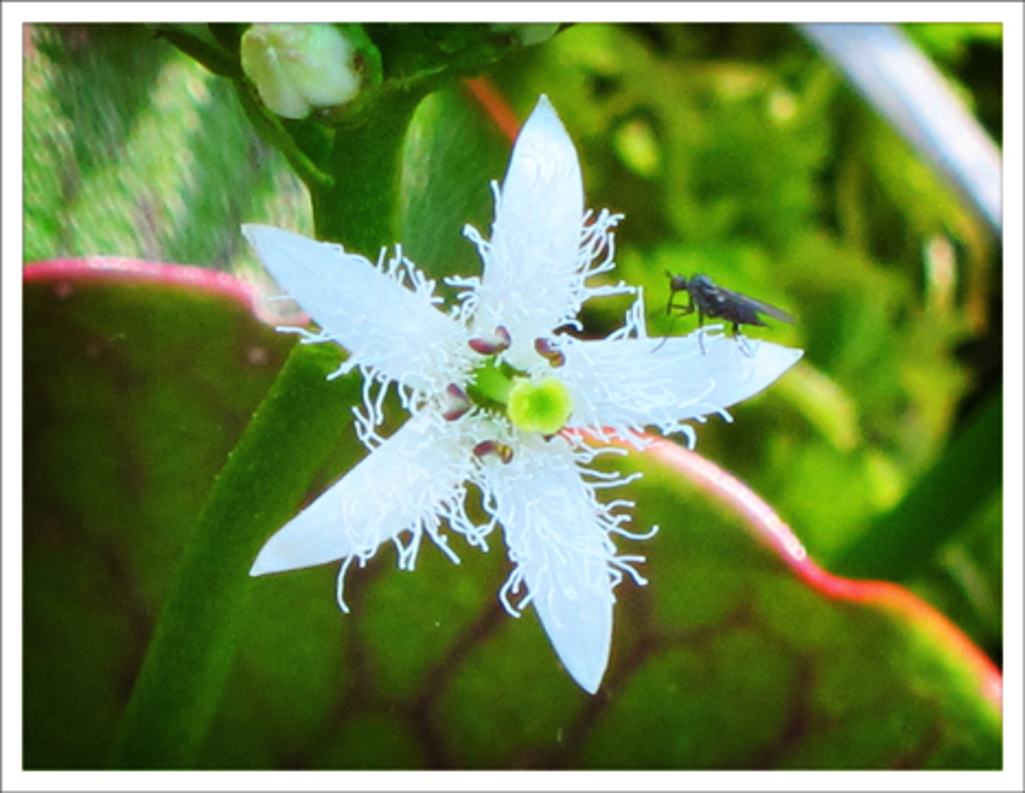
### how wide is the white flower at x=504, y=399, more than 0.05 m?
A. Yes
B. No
B.

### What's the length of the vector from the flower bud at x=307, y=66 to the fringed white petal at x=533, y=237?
0.011 m

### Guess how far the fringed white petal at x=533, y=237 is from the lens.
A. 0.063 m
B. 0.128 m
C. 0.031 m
A.

